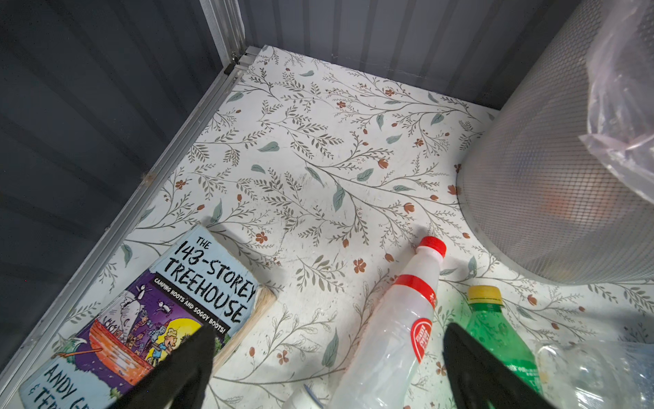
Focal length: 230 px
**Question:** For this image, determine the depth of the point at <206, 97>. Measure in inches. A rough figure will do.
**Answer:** 18 inches.

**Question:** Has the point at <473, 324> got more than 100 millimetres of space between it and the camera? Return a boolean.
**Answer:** True

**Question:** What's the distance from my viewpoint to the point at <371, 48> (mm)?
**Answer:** 420 millimetres.

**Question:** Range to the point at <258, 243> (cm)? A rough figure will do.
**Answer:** 29 centimetres.

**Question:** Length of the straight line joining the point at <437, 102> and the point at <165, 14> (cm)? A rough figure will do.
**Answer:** 45 centimetres.

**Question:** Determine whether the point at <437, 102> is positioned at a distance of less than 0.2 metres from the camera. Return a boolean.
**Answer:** False

